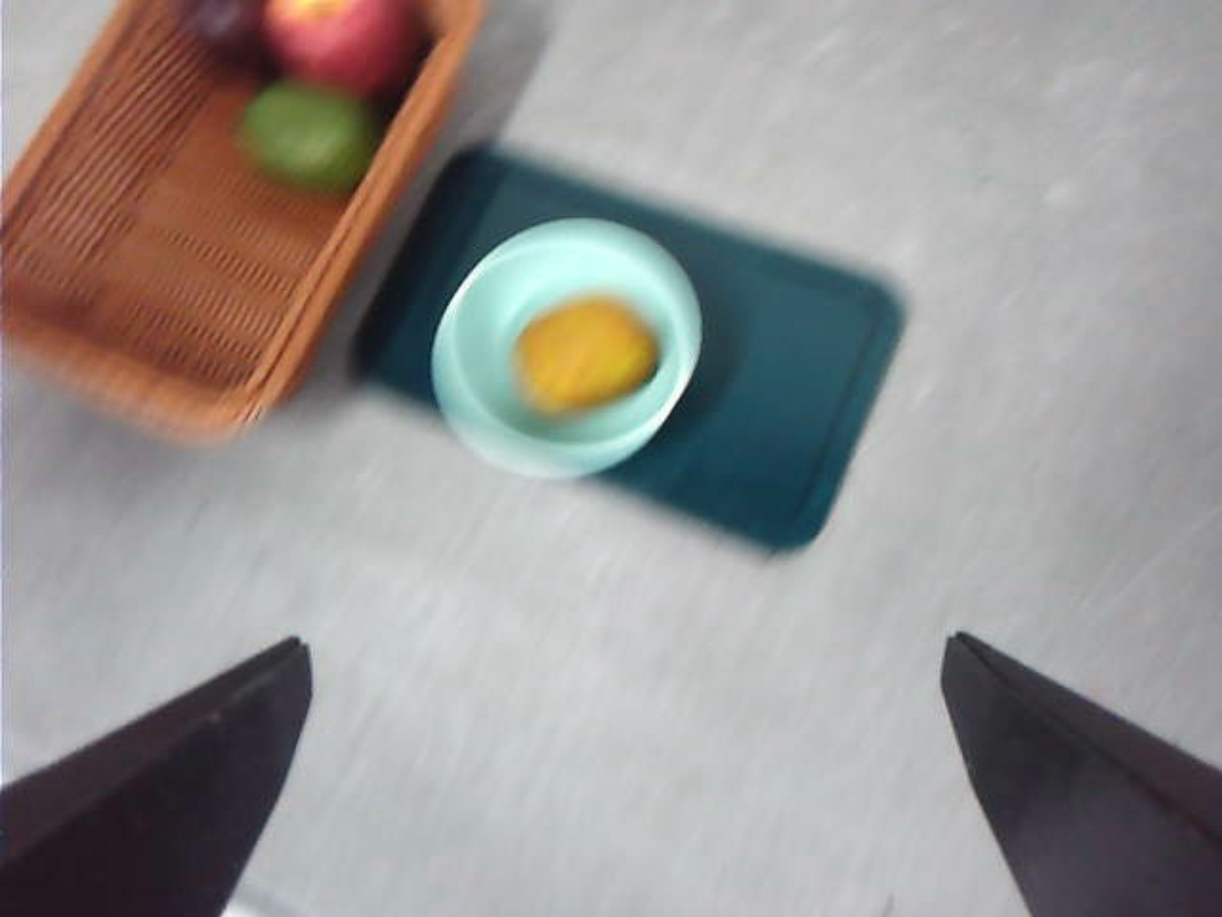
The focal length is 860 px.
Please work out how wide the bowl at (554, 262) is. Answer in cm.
12 centimeters
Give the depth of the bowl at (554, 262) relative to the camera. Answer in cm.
43 centimeters
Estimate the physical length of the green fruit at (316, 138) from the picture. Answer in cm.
7 centimeters
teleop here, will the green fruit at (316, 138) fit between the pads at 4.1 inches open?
yep
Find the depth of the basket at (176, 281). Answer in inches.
19 inches
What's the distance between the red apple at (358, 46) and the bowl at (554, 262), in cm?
15 centimeters
